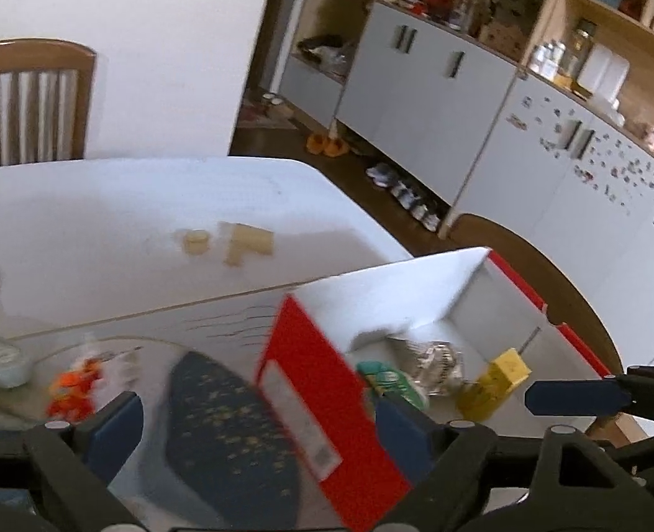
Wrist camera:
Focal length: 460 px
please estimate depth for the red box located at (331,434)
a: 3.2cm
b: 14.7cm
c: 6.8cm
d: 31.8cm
d
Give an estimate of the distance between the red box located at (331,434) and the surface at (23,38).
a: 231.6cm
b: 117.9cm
b
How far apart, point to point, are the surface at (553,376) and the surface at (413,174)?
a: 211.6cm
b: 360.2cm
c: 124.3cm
a
